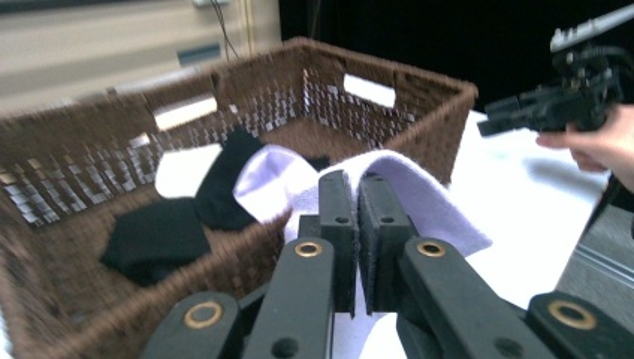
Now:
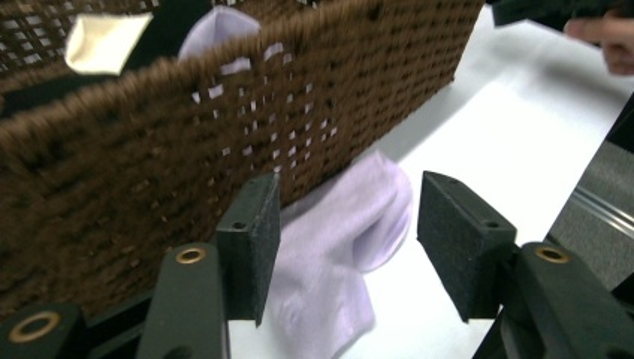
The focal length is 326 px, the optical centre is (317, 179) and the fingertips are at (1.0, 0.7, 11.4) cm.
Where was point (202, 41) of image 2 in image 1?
[256, 172]
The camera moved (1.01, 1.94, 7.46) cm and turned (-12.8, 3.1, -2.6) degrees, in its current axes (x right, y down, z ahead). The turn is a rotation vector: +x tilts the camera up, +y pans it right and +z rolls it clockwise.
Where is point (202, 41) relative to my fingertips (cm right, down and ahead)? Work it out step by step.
In image 1: (256, 172)
Lens distortion: small
Without the rotation = (256, 172) rotated by (12.8, -3.1, 2.6) degrees = (237, 94)
Disparity in y = 94 - 41 = 53 px
Pixels from centre = 94 - 179 = -85 px
Depth = (focal length × move down - pixels from centre × move ahead) / disparity = (326 × 1.94 - (-85) × 7.46) / 53 = (632.44 - (-634.1)) / 53 = 1266.54 / 53 = 23.9 cm
Right of the camera = (x - centre x) × depth / focal length = (202 - 317) × 23.9 / 326 = -8.4 cm
Down from the camera = (y - centre y) × depth / focal length = (41 - 179) × 23.9 / 326 = -10.1 cm
From the fingertips = (right, down, depth) - fingertips = (-8.4, -10.1, 23.9) - (1.0, 0.7, 11.4) = (-9.4, -10.8, 12.5) cm
Is that point where the fingertips would close? no
